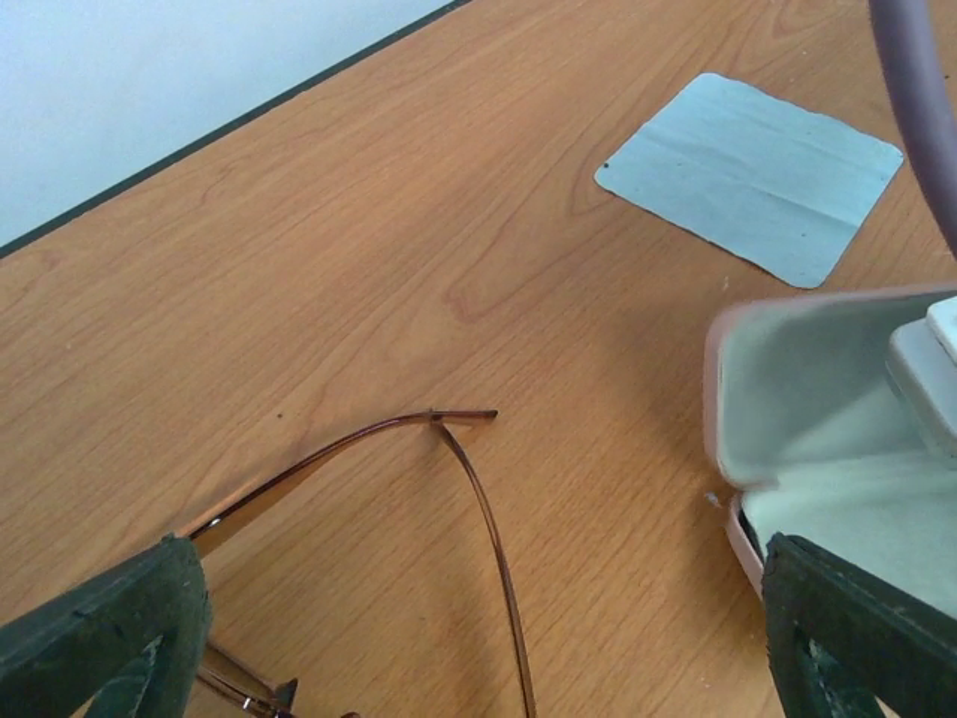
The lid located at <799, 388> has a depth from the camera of 213 mm.
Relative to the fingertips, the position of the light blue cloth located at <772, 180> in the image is higher.
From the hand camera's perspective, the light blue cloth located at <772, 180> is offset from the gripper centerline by 26 mm up.
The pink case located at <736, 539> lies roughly 160 mm from the fingertips.
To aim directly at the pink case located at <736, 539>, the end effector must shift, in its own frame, down.
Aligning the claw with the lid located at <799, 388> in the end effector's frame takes 117 mm right and 27 mm down.
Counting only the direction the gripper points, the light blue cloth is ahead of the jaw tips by 276 mm.
